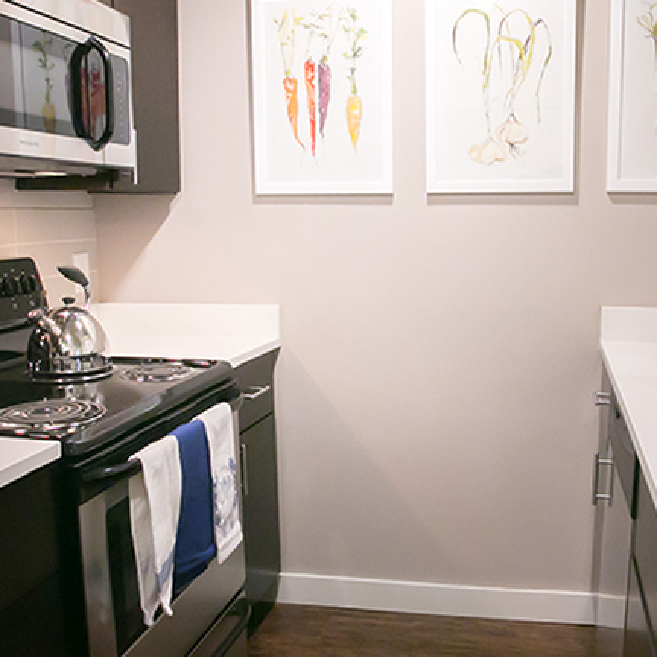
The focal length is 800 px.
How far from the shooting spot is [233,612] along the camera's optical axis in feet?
7.00

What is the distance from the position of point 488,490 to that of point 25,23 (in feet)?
5.81

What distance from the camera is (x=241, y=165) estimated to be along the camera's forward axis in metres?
2.55

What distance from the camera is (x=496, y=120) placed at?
2.31 m

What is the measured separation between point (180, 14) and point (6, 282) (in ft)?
3.28

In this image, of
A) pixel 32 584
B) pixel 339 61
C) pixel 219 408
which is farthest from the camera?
pixel 339 61

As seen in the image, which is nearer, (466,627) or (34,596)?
(34,596)

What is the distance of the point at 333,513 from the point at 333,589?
0.26 m

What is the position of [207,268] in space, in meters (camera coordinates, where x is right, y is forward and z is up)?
(-0.38, 2.63, 0.19)

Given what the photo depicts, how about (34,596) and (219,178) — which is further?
(219,178)

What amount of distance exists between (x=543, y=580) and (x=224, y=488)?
3.76 ft

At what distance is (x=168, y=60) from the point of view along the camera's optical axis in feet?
8.15

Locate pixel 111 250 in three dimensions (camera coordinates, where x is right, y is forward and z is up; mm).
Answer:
(-698, 2713, 255)

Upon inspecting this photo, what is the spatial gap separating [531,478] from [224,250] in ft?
3.97

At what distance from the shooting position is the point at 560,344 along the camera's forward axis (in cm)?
236

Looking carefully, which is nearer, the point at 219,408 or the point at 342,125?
the point at 219,408

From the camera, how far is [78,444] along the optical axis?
4.79 feet

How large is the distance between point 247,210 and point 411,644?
1.43 metres

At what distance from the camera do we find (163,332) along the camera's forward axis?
2.66 meters

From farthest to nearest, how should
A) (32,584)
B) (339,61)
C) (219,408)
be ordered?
(339,61) > (219,408) > (32,584)

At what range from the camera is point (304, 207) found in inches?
98.8

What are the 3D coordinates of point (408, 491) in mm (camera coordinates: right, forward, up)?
(259, 2545, -525)

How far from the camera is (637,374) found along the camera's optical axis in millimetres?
1776
